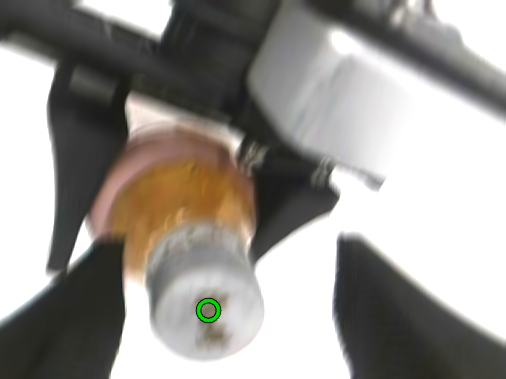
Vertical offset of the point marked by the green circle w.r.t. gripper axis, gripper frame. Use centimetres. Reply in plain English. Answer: Moving 0.5 cm down aligns it.
